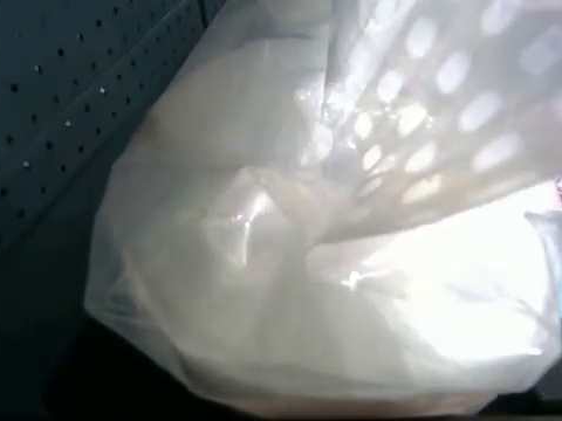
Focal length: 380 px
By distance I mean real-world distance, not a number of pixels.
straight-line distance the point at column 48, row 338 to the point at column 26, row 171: 12.4 cm
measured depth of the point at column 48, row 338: 24.8 cm
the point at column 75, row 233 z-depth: 29.5 cm
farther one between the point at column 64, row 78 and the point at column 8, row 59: the point at column 64, row 78
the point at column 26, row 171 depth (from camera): 28.4 cm
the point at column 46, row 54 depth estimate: 28.4 cm
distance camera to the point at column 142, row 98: 39.1 cm
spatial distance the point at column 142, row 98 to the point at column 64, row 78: 9.4 cm
